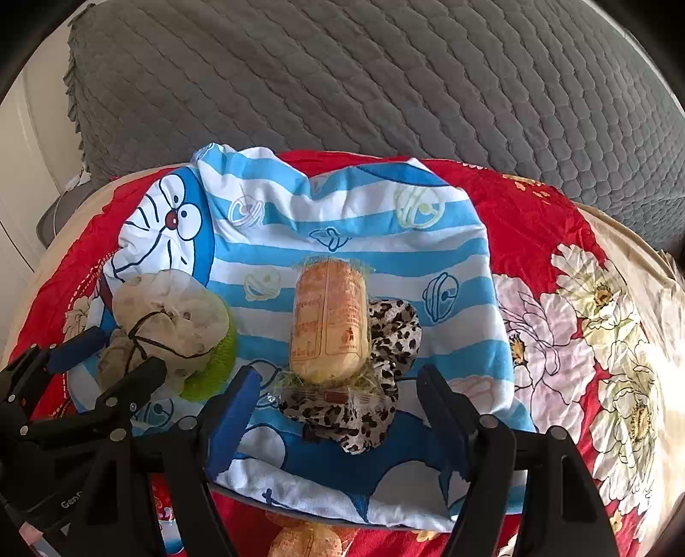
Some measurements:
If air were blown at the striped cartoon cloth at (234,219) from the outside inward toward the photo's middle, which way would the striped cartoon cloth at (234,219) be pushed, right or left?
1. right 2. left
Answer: 1
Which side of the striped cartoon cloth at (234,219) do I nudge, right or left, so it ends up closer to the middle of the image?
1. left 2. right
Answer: 1
